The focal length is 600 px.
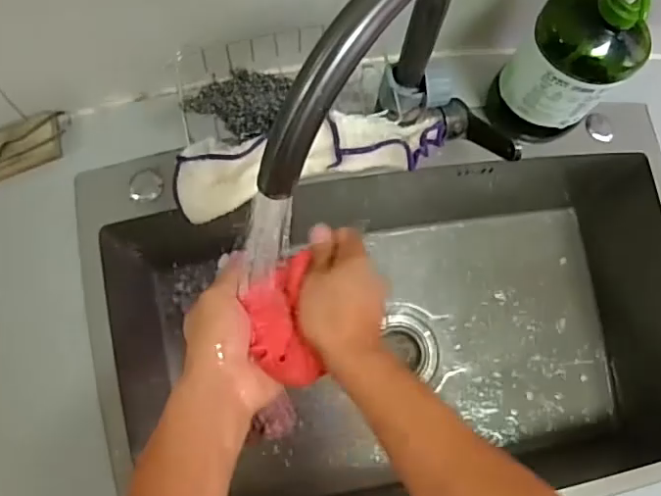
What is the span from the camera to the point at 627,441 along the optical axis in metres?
0.737

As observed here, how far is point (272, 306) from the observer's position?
0.457 metres

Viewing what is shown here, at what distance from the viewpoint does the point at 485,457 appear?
36.6 cm

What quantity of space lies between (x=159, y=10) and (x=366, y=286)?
40.6cm

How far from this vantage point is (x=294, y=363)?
463 mm

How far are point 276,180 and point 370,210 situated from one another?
0.486m

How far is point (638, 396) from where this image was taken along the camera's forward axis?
740 millimetres

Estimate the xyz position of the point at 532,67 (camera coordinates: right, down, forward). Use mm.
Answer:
(188, -180, 538)

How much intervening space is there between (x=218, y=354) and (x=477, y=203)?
19.91 inches

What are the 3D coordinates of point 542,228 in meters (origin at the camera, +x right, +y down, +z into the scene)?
(0.303, -0.037, 0.833)

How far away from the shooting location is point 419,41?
1.443ft

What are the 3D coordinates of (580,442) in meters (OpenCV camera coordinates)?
(0.356, 0.263, 0.767)

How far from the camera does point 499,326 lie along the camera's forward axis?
2.622 feet

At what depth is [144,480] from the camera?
36.5 centimetres

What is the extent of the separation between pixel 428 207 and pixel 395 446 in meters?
0.468

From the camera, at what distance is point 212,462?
0.384 metres
